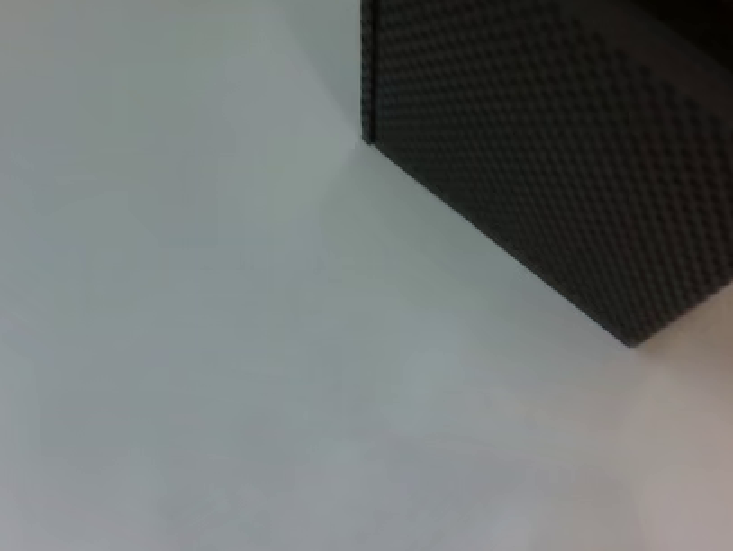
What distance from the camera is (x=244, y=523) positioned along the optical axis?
0.215 m

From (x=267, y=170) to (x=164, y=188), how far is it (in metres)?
0.023

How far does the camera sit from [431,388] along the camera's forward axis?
22.2cm

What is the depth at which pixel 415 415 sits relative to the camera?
0.724 ft

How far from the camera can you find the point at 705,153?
0.459 ft

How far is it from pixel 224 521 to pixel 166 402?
2.6cm

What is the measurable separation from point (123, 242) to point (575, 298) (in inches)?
3.72

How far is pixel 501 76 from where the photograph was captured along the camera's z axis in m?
0.161

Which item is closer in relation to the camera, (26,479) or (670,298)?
(670,298)

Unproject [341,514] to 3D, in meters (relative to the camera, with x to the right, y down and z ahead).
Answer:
(-0.005, 0.047, 0.216)

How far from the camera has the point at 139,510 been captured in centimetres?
21.6

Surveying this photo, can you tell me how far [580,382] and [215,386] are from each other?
2.89 inches

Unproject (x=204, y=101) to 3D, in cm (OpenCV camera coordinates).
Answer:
(-3.6, -3.8, 23.8)

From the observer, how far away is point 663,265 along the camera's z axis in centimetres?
17.8

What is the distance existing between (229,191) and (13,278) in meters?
0.049

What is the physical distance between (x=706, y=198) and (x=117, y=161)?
0.132 meters

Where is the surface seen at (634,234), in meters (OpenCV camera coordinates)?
(0.042, -0.007, 0.176)

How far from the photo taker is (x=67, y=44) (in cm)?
24.1

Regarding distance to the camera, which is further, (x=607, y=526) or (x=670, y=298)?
(x=607, y=526)

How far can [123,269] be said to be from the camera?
228 millimetres
